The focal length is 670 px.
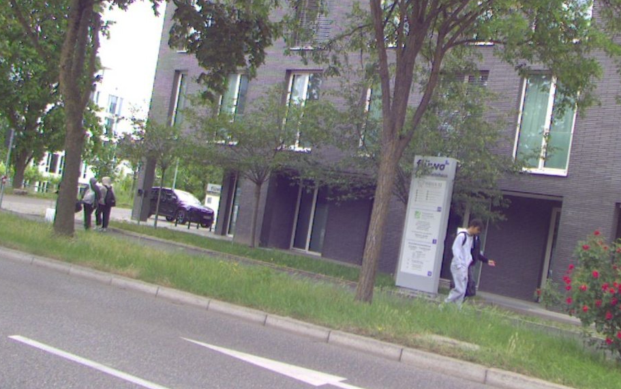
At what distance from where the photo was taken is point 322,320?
27.7ft

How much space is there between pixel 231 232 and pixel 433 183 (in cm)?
1405

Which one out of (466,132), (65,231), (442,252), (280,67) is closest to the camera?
(442,252)

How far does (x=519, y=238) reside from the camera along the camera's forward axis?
1923 cm

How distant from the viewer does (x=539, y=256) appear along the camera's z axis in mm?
18784

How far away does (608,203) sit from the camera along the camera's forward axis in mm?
16360

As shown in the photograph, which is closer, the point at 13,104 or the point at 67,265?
the point at 67,265

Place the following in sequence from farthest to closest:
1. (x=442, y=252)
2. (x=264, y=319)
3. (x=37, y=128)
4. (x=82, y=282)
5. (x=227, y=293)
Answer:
(x=37, y=128)
(x=442, y=252)
(x=82, y=282)
(x=227, y=293)
(x=264, y=319)

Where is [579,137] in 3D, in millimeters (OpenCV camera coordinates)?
(7028, -1426, 17059)

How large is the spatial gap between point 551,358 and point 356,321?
2462 mm

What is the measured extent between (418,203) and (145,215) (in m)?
16.5

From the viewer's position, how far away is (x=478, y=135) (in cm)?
1663

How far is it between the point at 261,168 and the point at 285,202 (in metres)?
6.65

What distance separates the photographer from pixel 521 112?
18445 mm

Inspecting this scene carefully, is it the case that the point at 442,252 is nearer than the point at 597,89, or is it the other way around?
the point at 597,89

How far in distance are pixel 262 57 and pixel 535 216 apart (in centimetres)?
970

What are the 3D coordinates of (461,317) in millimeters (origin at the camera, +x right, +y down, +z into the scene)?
(2329, 1808, 10124)

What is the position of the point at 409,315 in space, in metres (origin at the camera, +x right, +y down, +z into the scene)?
(1.40, 1.65, 9.36)

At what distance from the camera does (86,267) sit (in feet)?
36.2

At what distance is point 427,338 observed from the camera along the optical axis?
7.84 m

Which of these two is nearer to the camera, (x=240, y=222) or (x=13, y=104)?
(x=240, y=222)

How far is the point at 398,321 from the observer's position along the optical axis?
862 cm

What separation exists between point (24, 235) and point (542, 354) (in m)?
10.3
